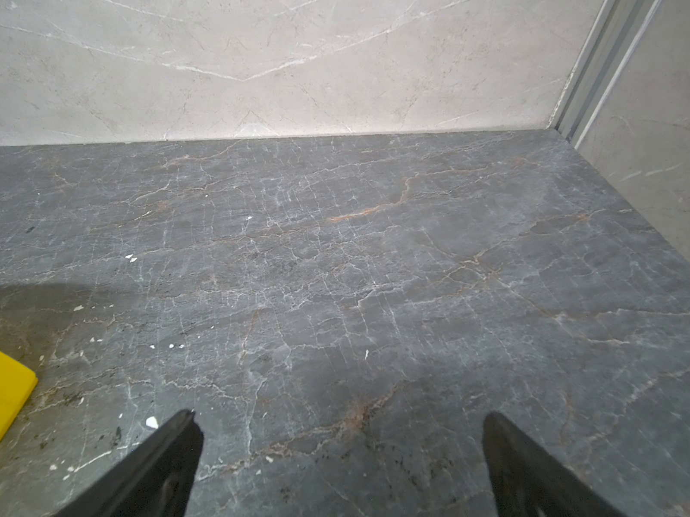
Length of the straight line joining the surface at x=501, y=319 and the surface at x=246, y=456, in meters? 0.183 m
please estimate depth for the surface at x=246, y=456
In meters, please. 0.160 m
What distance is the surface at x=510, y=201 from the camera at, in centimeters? 29.4 cm
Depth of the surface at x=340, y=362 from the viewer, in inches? 7.6 in
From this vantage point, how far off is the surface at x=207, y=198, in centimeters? 31.4 cm
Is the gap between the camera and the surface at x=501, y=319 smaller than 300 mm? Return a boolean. true
